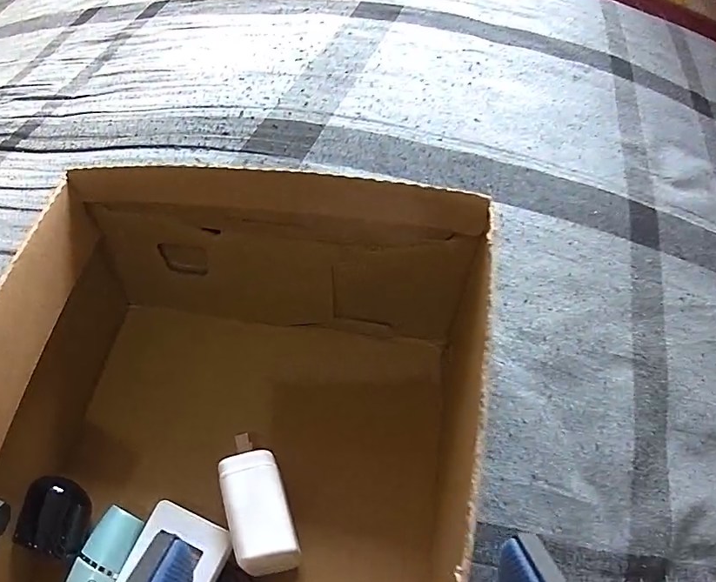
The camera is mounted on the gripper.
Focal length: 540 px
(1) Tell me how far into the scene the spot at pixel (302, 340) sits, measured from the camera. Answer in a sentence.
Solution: Its depth is about 31.3 cm.
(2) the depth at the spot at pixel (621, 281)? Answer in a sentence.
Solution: The camera is 35.9 cm from the spot at pixel (621, 281).
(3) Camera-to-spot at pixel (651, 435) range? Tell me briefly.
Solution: 28.3 cm.
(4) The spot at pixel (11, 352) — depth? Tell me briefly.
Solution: Estimated at 20.8 cm.
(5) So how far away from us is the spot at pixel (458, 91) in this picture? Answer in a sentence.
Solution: Its depth is about 50.5 cm.
